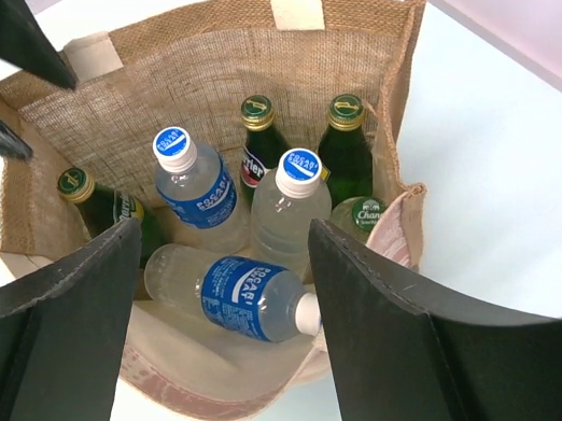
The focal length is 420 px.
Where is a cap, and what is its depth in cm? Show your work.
Position in the image: (298, 176)
Edges: (298, 149), (298, 197)
Span in pixels = 197 - 149 = 48 px
True span ≈ 3.4 cm
Distance = focal length × true span / span in pixels = 420 × 3.4 / 48 = 29.8 cm
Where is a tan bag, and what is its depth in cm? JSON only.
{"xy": [183, 67], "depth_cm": 36.3}
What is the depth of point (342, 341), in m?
0.110
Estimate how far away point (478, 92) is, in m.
0.522
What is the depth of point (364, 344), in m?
0.092
